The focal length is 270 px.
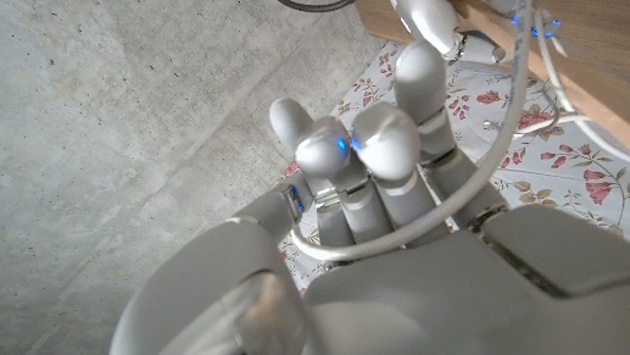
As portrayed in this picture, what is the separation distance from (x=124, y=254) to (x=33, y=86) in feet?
1.68

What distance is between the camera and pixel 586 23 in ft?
1.35

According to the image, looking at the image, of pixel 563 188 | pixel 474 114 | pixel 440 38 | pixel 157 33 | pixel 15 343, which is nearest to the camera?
pixel 440 38

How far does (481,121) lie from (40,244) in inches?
47.42

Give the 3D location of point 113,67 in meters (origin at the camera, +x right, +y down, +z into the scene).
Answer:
(-0.494, -0.248, 0.700)

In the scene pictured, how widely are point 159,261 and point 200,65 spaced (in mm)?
660

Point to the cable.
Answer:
[479, 175]

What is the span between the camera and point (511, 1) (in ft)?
0.86

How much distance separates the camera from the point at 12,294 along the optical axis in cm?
83.2

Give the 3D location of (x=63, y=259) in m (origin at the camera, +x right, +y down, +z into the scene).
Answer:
(-0.753, 0.227, 0.854)

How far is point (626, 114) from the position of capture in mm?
193

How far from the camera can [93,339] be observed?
103.0 cm

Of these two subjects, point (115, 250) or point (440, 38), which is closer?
point (440, 38)

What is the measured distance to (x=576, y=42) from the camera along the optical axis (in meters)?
0.44

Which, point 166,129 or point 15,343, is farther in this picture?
point 15,343

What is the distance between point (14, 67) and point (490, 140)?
1.03 meters

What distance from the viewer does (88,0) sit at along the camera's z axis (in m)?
0.63

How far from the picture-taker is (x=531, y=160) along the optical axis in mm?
489
